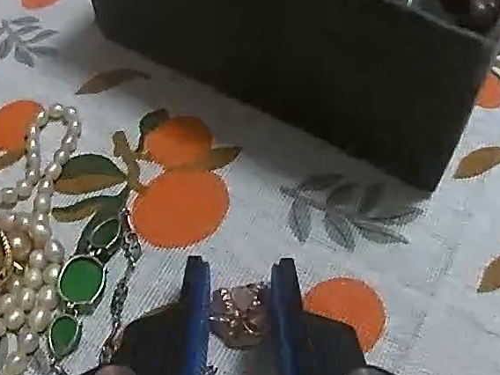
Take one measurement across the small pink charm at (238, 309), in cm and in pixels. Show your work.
Real span: about 1.5 cm
Endpoints: (238, 286), (238, 349)
Span in pixels = 349 - 286 = 63 px
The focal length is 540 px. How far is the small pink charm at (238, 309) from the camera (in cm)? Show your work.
Distance = focal length * real span / span in pixels = 540 * 1.5 / 63 = 12.9 cm
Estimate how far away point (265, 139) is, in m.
0.161
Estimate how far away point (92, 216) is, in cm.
14.6
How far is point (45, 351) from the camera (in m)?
0.121
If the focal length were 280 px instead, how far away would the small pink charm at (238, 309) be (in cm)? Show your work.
Distance = focal length * real span / span in pixels = 280 * 1.5 / 63 = 6.7 cm
